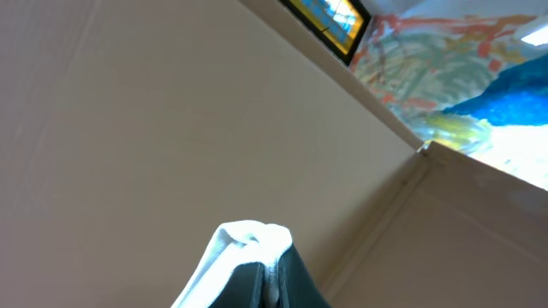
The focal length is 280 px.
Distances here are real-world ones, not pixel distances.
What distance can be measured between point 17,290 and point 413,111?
2.45 metres

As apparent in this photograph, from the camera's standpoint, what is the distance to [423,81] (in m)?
2.24

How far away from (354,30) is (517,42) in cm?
132.1

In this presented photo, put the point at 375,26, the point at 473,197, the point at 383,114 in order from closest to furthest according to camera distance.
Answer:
the point at 383,114 < the point at 473,197 < the point at 375,26

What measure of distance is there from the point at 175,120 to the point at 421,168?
72.0 centimetres

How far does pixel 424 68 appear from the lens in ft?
7.41

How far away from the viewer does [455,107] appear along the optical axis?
2021 millimetres

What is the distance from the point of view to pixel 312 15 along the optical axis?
2.40m

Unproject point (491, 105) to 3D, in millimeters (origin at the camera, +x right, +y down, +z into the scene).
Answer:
(1444, -326, 1830)

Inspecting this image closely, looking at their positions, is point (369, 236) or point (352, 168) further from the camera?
point (369, 236)

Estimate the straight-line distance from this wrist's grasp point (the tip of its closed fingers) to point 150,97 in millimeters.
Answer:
310

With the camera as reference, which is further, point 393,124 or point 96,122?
point 393,124

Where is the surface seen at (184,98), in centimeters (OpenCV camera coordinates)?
(-12.0, -7.4, 36.9)

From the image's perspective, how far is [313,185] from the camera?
615mm

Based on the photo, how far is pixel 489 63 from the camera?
1896mm

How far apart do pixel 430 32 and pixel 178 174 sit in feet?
8.44

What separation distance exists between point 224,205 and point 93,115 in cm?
25.3

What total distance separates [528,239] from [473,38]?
1.94 metres

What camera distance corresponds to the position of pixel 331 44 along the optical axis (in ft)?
8.60

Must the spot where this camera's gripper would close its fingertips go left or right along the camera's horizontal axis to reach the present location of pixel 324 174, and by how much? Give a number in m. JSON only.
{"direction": "right", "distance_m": 0.111}

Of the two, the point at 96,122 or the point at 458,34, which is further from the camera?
the point at 458,34

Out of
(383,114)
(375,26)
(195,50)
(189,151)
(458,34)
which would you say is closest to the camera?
(195,50)

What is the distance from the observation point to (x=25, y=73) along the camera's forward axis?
0.27m

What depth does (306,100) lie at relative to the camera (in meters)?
0.49

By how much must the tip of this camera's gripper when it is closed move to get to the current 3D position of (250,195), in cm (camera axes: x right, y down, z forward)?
(-4.4, 4.3, 42.4)

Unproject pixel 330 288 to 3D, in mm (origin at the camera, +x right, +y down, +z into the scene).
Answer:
(179, 432, 888)

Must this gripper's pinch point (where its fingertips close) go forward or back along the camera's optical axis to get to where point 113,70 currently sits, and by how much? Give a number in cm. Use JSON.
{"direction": "forward", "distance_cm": 21.4}
